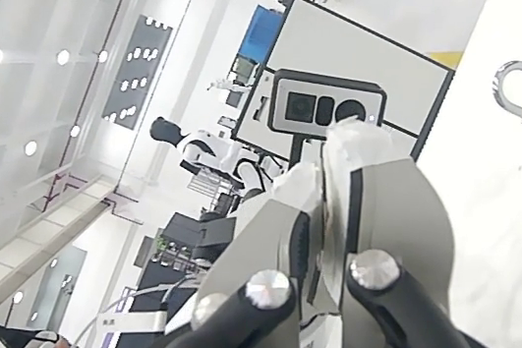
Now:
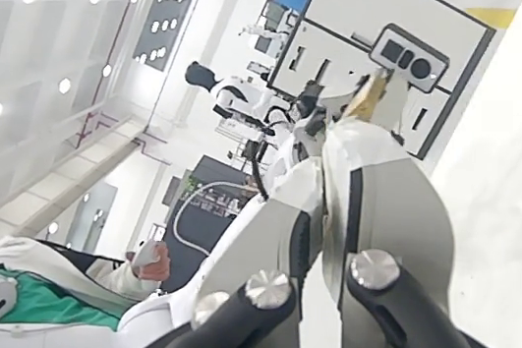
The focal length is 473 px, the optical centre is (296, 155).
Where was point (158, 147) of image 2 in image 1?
[129, 207]
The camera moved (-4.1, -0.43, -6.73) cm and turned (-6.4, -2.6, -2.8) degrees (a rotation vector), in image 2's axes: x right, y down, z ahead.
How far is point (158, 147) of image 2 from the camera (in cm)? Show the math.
In image 1: (129, 207)
Lens distortion: small
With the camera's turn undone = (129, 207) rotated by (6.4, 2.6, 2.8) degrees = (153, 146)
Parallax in x = 153 - 158 = -5 px, too small to triangulate
Estimated depth ≈ 609.3 cm
